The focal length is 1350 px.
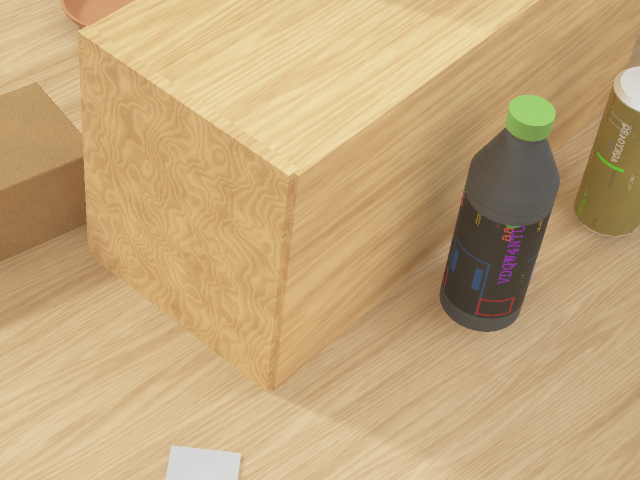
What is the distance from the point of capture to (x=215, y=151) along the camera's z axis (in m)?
0.81

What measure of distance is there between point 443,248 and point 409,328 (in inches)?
3.39

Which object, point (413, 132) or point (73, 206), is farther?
point (73, 206)

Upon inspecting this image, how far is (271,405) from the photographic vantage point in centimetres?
91.4

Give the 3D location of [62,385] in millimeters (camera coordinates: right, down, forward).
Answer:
(-173, 98, 910)

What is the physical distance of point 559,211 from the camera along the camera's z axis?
1068 mm

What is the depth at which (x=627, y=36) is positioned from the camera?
3.606 ft

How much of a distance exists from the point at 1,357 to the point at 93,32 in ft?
0.77

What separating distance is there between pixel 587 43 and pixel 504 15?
0.16m

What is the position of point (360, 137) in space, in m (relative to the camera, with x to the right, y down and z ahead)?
(0.024, -0.061, 0.810)

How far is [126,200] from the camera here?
913 millimetres

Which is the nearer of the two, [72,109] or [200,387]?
[200,387]

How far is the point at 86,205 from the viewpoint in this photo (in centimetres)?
95.5

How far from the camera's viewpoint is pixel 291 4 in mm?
882

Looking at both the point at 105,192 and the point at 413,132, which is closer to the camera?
the point at 413,132

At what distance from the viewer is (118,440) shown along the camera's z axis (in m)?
0.88

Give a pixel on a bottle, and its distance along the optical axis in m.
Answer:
(502, 220), 0.893 m

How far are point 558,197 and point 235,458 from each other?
36.1 centimetres
